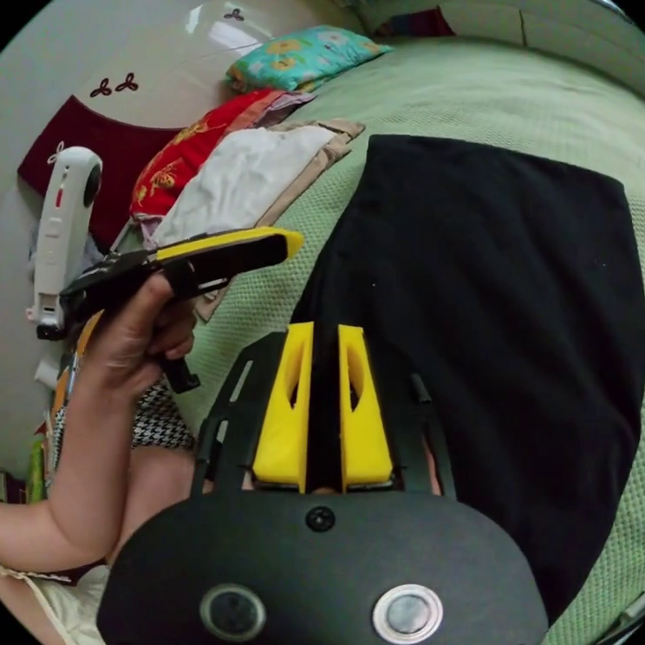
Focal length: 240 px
camera depth of the surface at 401,429 (centimetres): 6.7
camera depth of the surface at 275,166 (centimetres): 30.0
camera depth of the surface at 532,426 (centimetres): 10.5
camera depth of the surface at 531,264 (centimetres): 13.6
